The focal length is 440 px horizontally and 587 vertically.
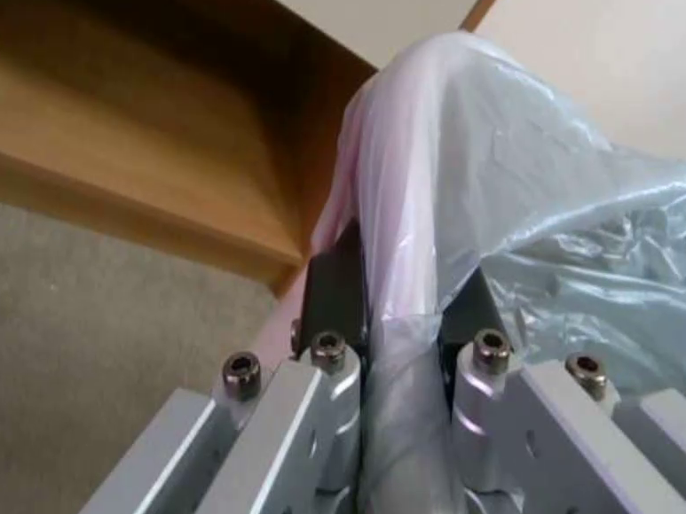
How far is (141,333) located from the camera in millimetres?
460

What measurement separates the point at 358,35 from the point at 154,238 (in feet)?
0.958

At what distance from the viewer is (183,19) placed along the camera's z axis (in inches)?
23.91

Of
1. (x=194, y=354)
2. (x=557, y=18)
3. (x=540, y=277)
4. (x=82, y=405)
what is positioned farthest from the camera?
(x=557, y=18)

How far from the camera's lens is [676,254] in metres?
0.167

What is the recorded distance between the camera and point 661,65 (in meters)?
0.889

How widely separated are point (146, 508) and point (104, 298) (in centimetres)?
44.3

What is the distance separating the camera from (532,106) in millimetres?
141

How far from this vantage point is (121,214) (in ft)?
1.519

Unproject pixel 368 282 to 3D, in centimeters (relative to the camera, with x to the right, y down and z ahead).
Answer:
(0.7, 0.5, 11.4)

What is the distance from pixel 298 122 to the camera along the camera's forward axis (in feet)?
2.014

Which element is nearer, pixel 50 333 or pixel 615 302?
pixel 615 302

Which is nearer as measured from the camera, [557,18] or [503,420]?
[503,420]

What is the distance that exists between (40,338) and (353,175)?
0.402 meters

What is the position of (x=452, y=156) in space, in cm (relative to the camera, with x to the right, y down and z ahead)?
(3.3, -2.3, 12.9)

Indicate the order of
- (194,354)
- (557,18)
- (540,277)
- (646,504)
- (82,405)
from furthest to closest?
(557,18) > (194,354) > (82,405) > (540,277) > (646,504)

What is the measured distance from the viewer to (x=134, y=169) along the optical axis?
1.496ft

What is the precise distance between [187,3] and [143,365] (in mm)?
399

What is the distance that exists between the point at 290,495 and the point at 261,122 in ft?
1.872

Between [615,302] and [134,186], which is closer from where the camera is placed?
[615,302]

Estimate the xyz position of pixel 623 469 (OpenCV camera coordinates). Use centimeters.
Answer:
(4.1, 2.3, 6.4)

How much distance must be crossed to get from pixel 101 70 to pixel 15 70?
8.3 cm

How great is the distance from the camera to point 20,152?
1.285 ft
